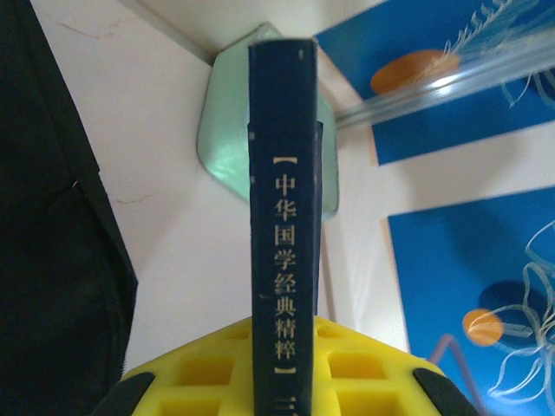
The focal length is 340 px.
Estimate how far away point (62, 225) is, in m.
0.222
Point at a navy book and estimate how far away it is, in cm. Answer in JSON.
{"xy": [284, 127], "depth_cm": 4.9}
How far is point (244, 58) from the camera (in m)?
0.455
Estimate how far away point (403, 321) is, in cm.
66.7
